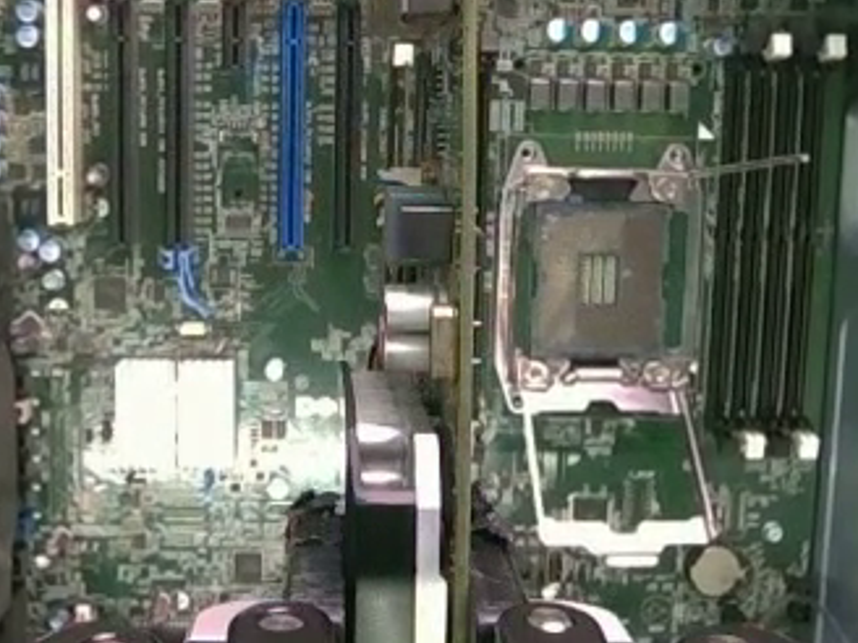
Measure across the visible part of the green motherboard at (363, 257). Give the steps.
Real size ≈ 30.4 cm
Opposite edges: (16, 277), (830, 231)
Size in the image = √((830 - 16)² + (277 - 231)²) = 815 px
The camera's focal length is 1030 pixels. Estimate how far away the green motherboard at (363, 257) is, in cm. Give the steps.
Depth = focal length · real size / size in the image = 1030 · 30.4 / 815 = 38.4 cm
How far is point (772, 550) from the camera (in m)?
0.399
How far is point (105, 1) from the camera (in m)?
0.365
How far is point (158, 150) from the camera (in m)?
0.374
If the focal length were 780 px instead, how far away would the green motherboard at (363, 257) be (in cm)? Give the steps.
Depth = focal length · real size / size in the image = 780 · 30.4 / 815 = 29.1 cm
